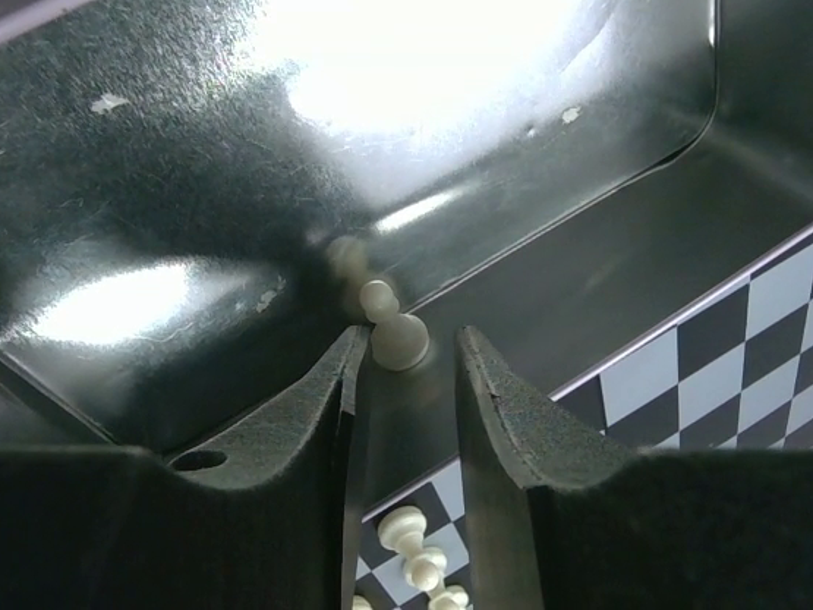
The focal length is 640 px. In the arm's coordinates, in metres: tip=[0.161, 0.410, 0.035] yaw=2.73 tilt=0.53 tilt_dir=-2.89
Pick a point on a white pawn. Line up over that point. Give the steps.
White pawn: at (399, 335)
Where the gripper would land: (383, 295)
Error right in the image ≈ 0.001 m
Error up in the image ≈ -0.007 m
Image right, in the arm's axes = (cos(yaw), sin(yaw)) = (cos(2.73), sin(2.73)) = (-0.916, 0.400)
Image up, in the arm's axes = (-sin(yaw), cos(yaw)) = (-0.400, -0.916)
Move = error right * image right + error up * image up = 0.001 * (-0.916, 0.400) + (-0.007) * (-0.400, -0.916) = (0.002, 0.007) m
New position = tip + move = (0.161, 0.410) + (0.002, 0.007) = (0.163, 0.417) m
Length of the move = sqrt(0.002^2 + 0.007^2) = 0.007 m
Already lined up (within 0.02 m)? 0.007 < 0.02, so yes
